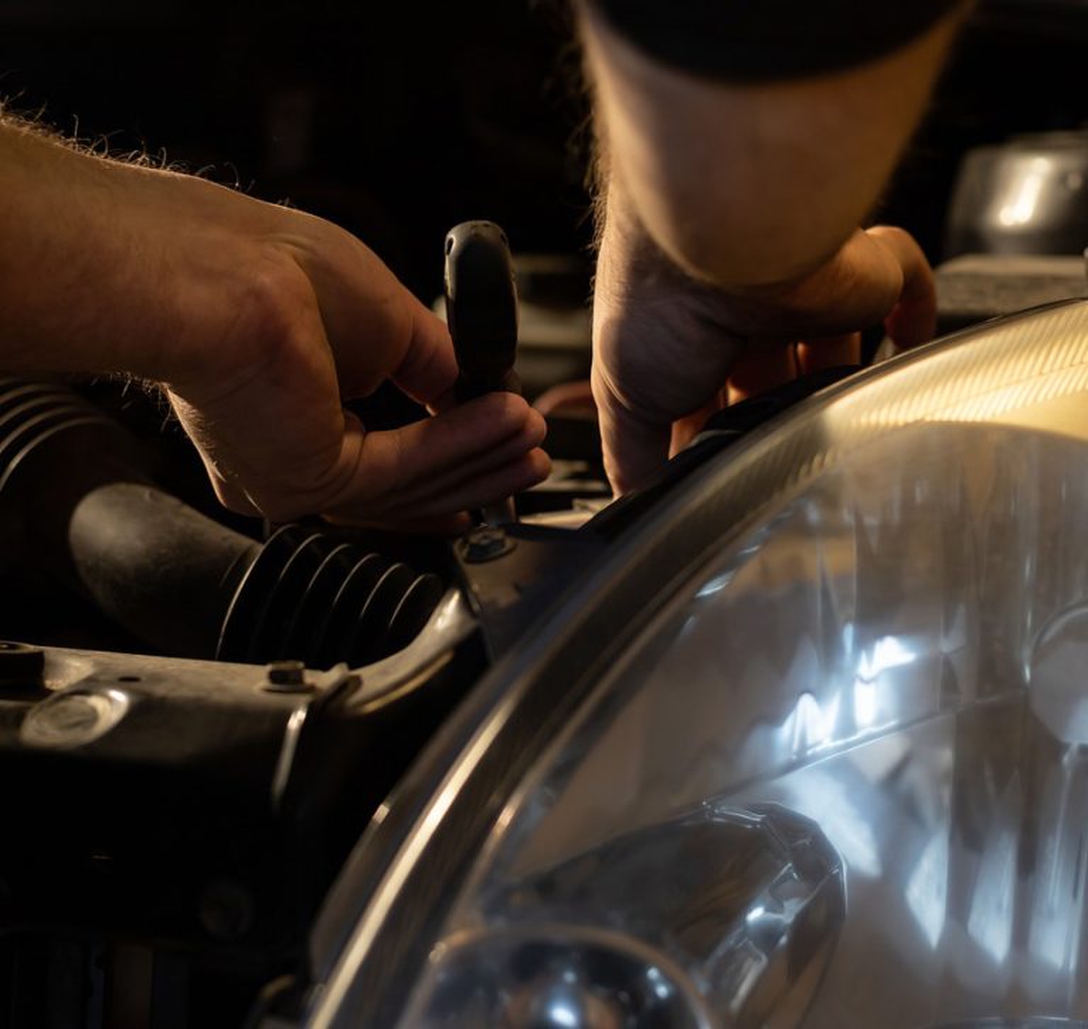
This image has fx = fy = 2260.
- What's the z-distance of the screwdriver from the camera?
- 89.8 cm
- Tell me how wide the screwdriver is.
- 2.7 cm
